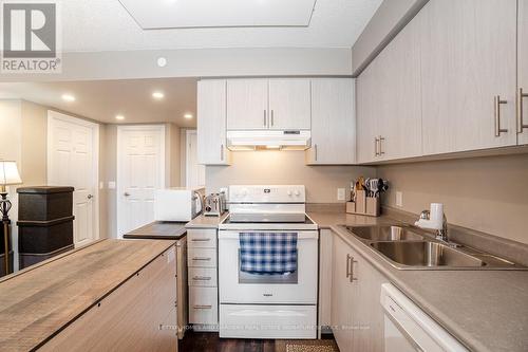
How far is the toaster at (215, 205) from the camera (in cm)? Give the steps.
Endpoints: (215, 192), (215, 215)
Real size ≈ 21.9 cm
Size in the image = 215 − 192 = 23 px
Focal length ≈ 250 px
Distance from the camera = focal length × real size / size in the image = 250 × 21.9 / 23 = 238.0 cm
